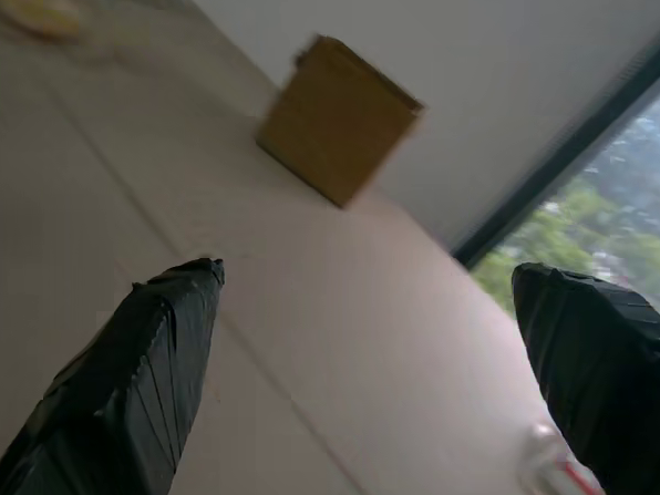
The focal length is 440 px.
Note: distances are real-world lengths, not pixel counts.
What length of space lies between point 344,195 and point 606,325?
17.76 inches

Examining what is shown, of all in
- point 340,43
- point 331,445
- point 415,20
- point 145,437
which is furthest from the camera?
point 415,20

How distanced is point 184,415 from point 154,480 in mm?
13

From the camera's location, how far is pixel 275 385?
10.92 inches

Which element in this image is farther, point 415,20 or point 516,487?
point 415,20

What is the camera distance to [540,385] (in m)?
0.090

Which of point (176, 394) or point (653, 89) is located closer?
point (176, 394)

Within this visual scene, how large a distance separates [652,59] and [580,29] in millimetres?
205

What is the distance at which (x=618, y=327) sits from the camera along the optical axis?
7.0 centimetres

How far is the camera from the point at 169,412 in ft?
0.230

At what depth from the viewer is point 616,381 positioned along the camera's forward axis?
6.9cm

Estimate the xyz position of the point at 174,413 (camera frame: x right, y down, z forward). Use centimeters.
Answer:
(-2.6, 2.8, 7.2)

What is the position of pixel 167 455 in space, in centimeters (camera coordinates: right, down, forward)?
(-2.6, 3.4, 7.0)

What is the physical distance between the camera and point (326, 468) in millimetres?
253

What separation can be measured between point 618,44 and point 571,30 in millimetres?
112

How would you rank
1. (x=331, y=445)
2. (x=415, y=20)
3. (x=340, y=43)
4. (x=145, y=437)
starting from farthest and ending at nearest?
(x=415, y=20) → (x=340, y=43) → (x=331, y=445) → (x=145, y=437)

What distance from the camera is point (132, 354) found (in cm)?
6.1

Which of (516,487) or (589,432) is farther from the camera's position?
(516,487)

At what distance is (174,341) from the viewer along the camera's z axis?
0.072 m

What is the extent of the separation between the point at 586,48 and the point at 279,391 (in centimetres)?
95.6

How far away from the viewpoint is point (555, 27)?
85.3 centimetres

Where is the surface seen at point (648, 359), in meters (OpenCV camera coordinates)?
(0.046, 0.016, 0.063)

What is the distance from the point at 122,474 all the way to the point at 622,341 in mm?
76
